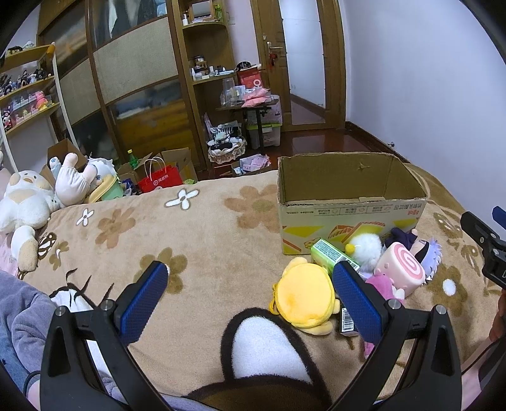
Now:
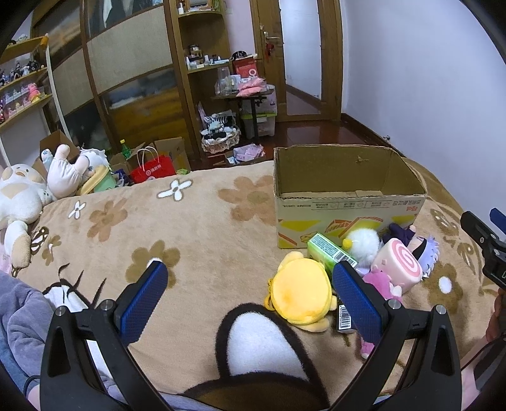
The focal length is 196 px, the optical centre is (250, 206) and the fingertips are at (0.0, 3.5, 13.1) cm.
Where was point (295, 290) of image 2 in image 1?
[298, 294]
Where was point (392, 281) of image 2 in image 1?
[395, 284]
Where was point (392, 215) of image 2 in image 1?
[394, 219]
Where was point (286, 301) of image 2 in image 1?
[290, 305]
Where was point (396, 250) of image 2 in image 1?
[398, 254]
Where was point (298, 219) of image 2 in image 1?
[301, 225]
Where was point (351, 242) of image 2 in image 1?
[353, 247]
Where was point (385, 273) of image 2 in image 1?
[387, 276]
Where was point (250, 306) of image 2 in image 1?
[255, 310]
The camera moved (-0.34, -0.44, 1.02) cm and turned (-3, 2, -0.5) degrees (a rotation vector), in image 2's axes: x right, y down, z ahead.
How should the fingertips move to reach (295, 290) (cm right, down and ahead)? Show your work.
Same point in image 1: (298, 294)
Lens distortion: small
With the camera's turn undone = (298, 294) rotated by (3, -2, 0.5) degrees = (289, 282)
Disparity in y = 282 - 290 = -8 px, too small to triangulate
Depth ≈ 21.8 cm
Right of the camera ≈ 5.4 cm
Down from the camera ≈ 10.2 cm
From the fingertips = (right, down, depth) - fingertips = (5.4, 10.2, 21.8) - (0.0, 3.5, 13.1) = (5.4, 6.7, 8.7) cm
Is that point where the fingertips would close? no
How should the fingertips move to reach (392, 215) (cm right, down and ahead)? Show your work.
Same point in image 1: (394, 219)
Lens distortion: too large to triangulate
Depth ≈ 23.7 cm
Right of the camera ≈ 21.4 cm
Down from the camera ≈ 1.4 cm
From the fingertips = (right, down, depth) - fingertips = (21.4, 1.4, 23.7) - (0.0, 3.5, 13.1) = (21.4, -2.1, 10.6) cm
Is that point where the fingertips would close? no
